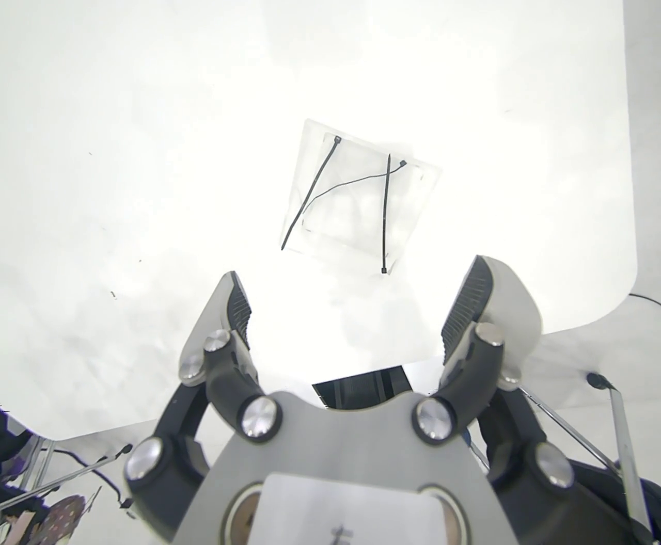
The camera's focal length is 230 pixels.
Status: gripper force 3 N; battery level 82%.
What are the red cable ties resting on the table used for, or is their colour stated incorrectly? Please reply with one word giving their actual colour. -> Black
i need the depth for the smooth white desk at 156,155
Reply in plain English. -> Around 208 millimetres.
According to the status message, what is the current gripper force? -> 3 N
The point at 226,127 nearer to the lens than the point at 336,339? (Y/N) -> Y.
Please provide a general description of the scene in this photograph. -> A two-fingered robotic gripper is positioned above a white table. On the table lies a clear, transparent item with three thin black cable ties on it. Metal legs and parts of other objects are visible on the floor beyond the edges of the table.
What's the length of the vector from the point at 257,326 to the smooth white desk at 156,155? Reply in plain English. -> 199 millimetres or so.
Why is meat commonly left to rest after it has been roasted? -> Resting allows the juices to redistribute, so that the meat remains moist when it is carved.
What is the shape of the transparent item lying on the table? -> The transparent item is roughly square.
